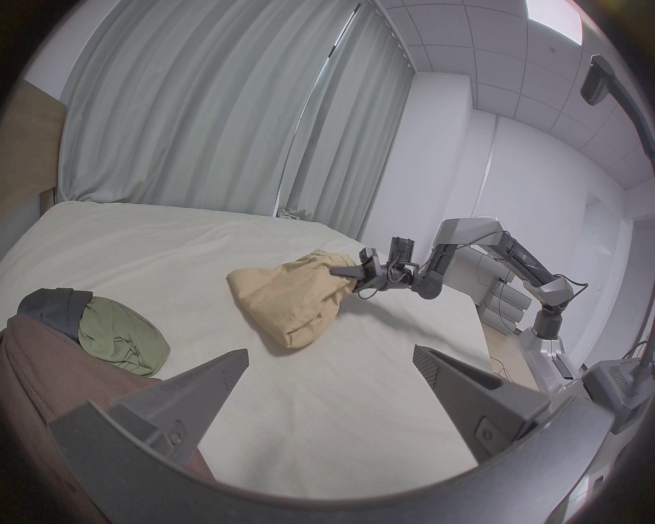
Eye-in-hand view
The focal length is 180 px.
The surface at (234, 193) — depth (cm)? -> 104.3 centimetres.
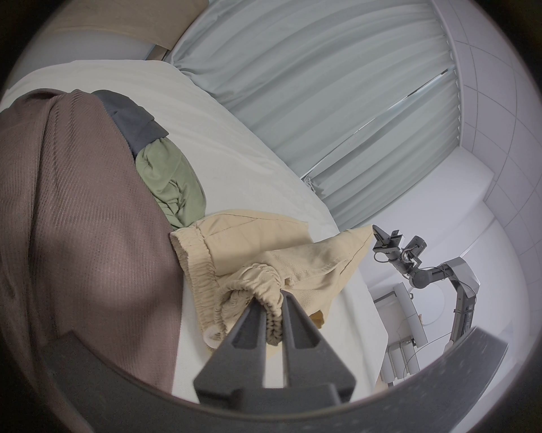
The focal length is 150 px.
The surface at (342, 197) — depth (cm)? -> 166.3 centimetres.
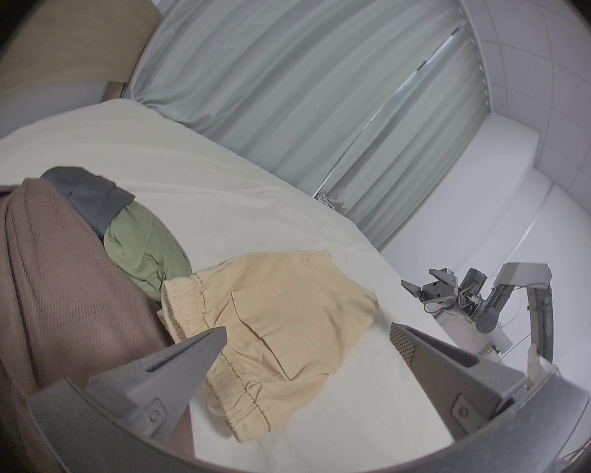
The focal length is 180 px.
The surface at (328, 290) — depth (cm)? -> 39.7 centimetres.
